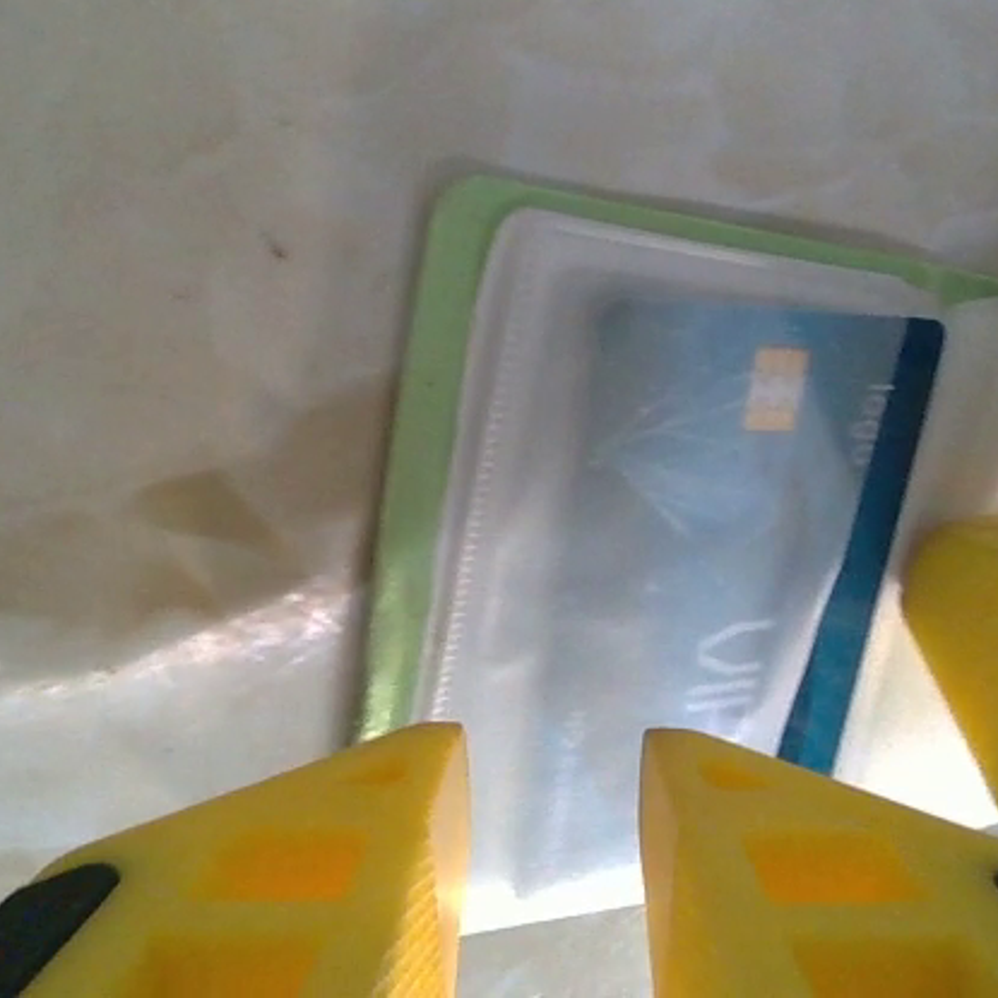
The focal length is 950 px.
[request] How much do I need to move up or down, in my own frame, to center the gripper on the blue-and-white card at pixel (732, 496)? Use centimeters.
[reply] 1.1 centimeters up.
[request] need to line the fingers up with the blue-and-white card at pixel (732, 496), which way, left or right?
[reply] Right.
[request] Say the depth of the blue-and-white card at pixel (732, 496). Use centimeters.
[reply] Approximately 12.2 centimeters.
